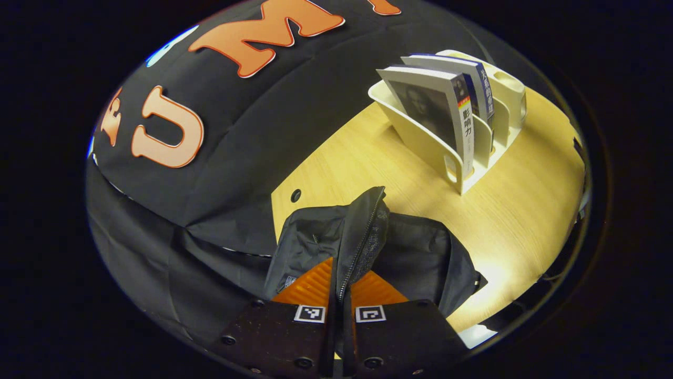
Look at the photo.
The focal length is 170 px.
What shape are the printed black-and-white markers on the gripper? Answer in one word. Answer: Square
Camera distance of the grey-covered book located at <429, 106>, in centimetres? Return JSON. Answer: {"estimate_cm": 19.5}
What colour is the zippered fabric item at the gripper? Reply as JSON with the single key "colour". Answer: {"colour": "black"}
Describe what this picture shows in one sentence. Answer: A gripper with orange fingers is holding a black zippered pouch over a light wooden table where books stand in a cream holder, with a black cloth bearing orange letters beside it.
